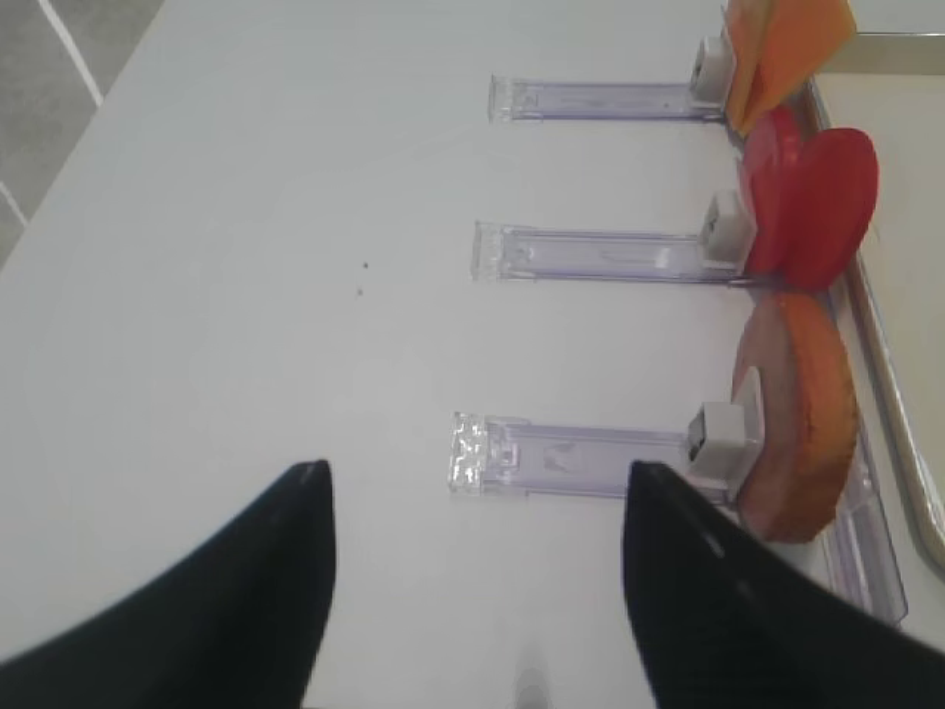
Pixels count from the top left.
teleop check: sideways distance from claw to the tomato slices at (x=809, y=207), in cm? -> 15.4 cm to the right
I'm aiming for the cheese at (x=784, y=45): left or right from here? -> right
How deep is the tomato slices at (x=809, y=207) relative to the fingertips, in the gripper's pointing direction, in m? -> 0.224 m
